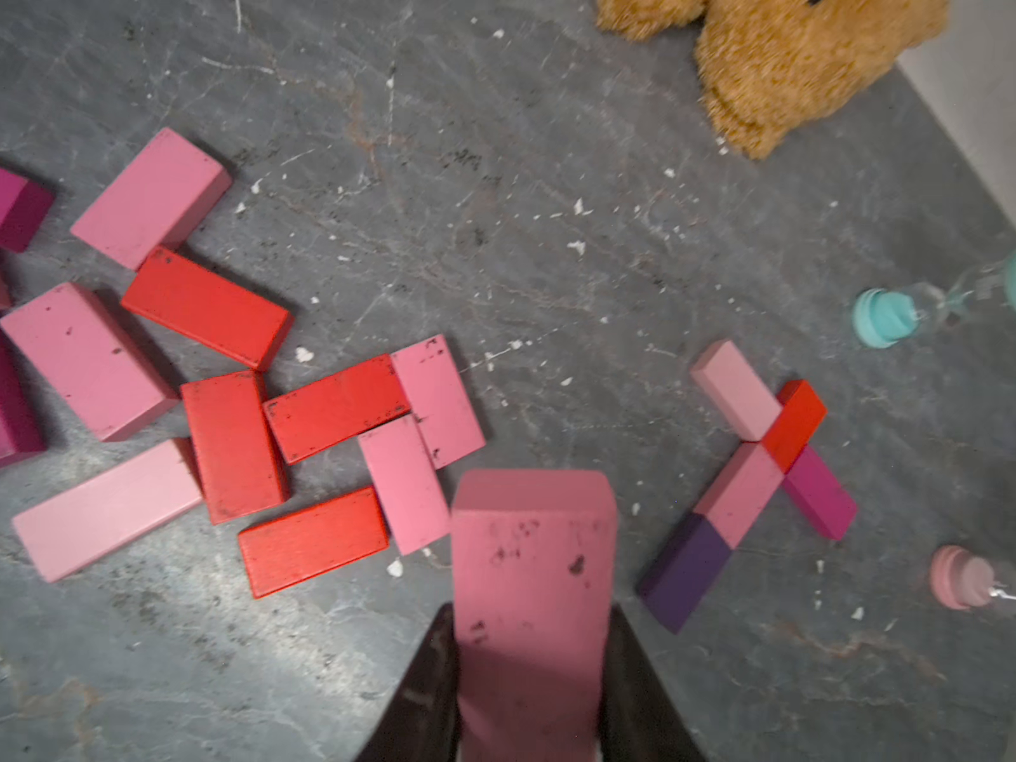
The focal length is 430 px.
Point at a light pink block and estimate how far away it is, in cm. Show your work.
Location: (736, 389)
Opposite edges: (705, 350), (768, 430)
Size in pixels = √((768 - 705)² + (430 - 350)²) = 102 px
Physical size ≈ 6.4 cm
Depth = focal length × physical size / size in pixels = 430 × 6.4 / 102 = 27.0 cm
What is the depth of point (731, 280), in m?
0.304
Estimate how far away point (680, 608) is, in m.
0.250
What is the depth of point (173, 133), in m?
0.198
